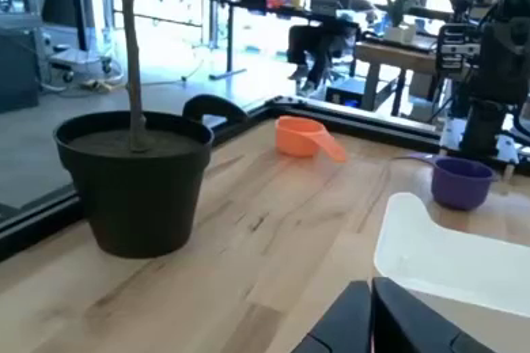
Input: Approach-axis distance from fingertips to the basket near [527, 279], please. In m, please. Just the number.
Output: 0.261
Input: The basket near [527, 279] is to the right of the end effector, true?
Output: Yes
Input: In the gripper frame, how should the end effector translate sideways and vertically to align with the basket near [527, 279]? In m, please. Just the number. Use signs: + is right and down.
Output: [0.171, 0.130]
